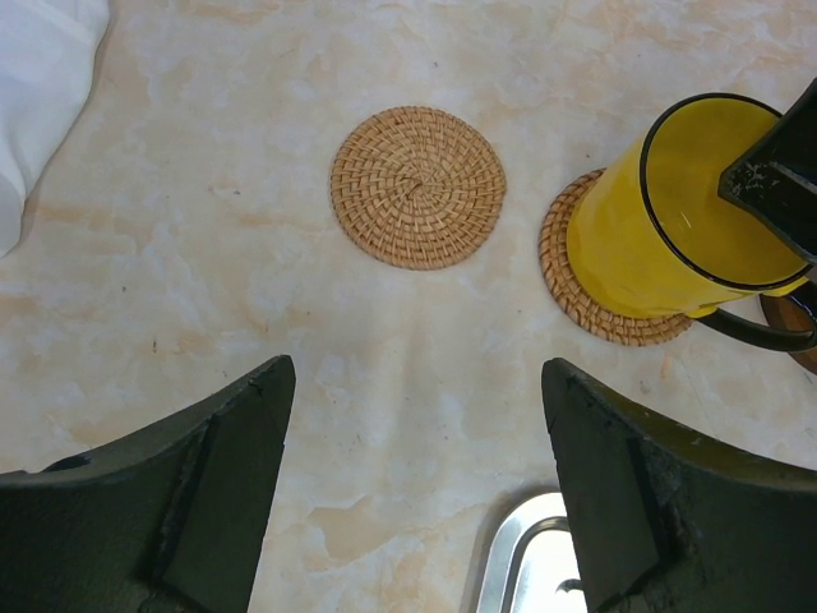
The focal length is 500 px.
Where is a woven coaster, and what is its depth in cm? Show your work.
Position in the image: (418, 179)
Endpoints: (339, 149), (493, 226)
Size in the image = √((493 - 339)² + (226 - 149)²) = 172 px
True size ≈ 9.7 cm
Distance = focal length · true size / size in the image = 500 · 9.7 / 172 = 28.2 cm
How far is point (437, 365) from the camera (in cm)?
26.7
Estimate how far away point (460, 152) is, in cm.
29.0
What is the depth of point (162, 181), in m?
0.27
